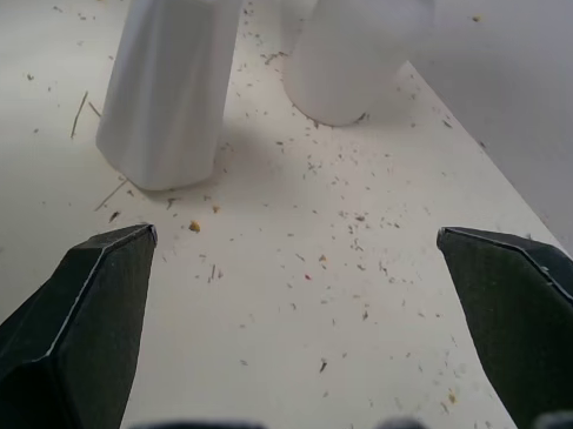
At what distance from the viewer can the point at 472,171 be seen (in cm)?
41.5

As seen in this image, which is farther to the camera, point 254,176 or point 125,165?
point 254,176

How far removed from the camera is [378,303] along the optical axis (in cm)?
32.1

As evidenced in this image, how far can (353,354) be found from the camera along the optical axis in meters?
0.297

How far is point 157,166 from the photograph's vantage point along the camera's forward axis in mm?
276

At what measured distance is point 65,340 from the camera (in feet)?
0.197

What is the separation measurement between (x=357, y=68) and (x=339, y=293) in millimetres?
155

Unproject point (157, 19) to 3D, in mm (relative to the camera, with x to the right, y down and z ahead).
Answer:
(-57, -86, 197)

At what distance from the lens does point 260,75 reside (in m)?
0.376

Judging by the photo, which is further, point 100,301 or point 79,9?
point 79,9

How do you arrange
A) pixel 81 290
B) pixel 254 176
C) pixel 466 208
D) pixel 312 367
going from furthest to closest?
pixel 466 208 → pixel 254 176 → pixel 312 367 → pixel 81 290

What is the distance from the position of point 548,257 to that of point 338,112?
29.8cm

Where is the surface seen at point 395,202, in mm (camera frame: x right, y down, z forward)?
(85, -10, 367)

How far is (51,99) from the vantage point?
29.8cm

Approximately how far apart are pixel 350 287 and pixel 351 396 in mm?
69

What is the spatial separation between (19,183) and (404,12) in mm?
259

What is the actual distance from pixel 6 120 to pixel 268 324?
0.209m

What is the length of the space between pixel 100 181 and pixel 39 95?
0.247 feet

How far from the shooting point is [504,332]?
84 mm

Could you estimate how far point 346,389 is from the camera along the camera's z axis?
28.5 cm

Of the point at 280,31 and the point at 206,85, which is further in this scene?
the point at 280,31

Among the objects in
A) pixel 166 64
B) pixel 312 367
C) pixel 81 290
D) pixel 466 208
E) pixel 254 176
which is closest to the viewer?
pixel 81 290

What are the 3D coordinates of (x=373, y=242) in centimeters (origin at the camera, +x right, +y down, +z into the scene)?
(6.3, 2.0, 34.2)
